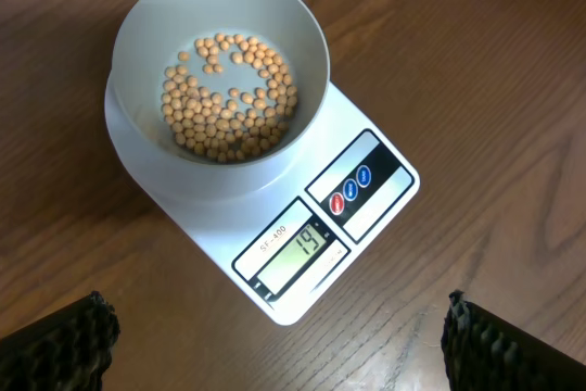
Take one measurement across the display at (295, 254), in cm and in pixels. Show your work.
Actual span ≈ 5.1 cm
Opposite edges: (265, 285), (317, 233)
Span in the image = sqrt((317 - 265)^2 + (285 - 233)^2) = 74 px
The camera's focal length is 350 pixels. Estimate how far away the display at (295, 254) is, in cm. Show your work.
Depth = focal length * actual span / span in the image = 350 * 5.1 / 74 = 24.1 cm
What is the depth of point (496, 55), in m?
0.30
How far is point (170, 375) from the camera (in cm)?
24.5
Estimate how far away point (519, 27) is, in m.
0.31
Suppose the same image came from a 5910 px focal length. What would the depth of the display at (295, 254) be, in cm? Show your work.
Depth = focal length * actual span / span in the image = 5910 * 5.1 / 74 = 407.3 cm
